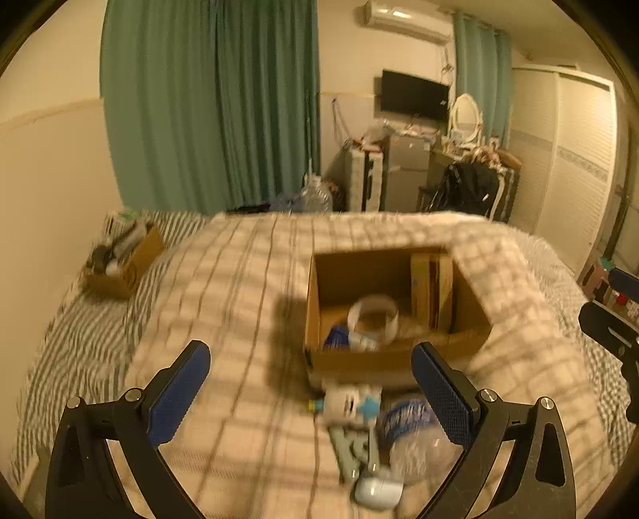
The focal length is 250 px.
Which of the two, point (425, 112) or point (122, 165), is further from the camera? Point (425, 112), it's more distant.
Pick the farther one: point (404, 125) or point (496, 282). Point (404, 125), I'd say.
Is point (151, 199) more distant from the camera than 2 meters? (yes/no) No.
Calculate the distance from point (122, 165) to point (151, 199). Estimated: 0.28 meters.
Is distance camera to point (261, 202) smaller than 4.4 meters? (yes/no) Yes.
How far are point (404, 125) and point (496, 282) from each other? The distance is about 2.22 meters.
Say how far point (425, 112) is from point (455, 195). Straight line: 1.21 meters.
